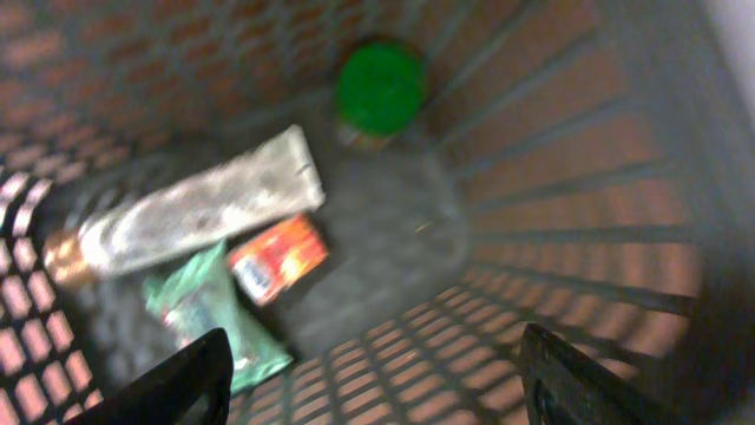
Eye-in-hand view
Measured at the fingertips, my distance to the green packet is 0.276 m.
